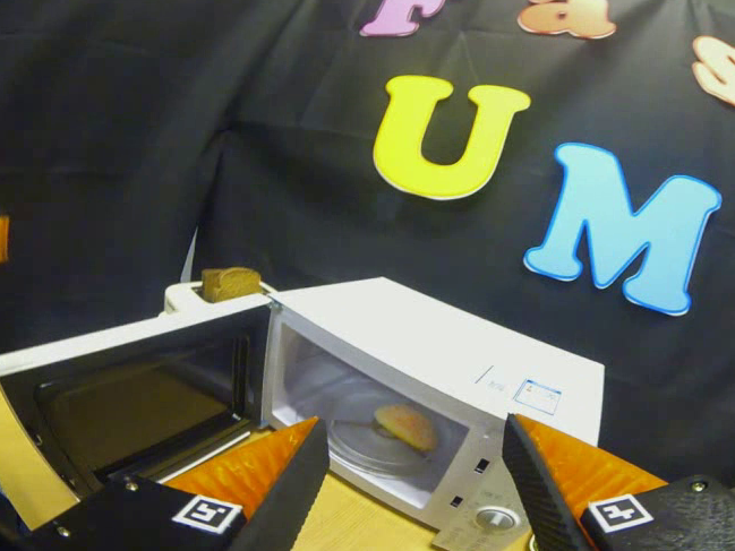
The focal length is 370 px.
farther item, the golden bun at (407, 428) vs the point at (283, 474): golden bun at (407, 428)
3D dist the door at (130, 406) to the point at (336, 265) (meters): 0.64
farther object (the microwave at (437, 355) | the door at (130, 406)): microwave
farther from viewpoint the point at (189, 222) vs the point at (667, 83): point at (189, 222)
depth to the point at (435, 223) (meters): 0.75
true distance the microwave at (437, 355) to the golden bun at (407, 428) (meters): 0.16
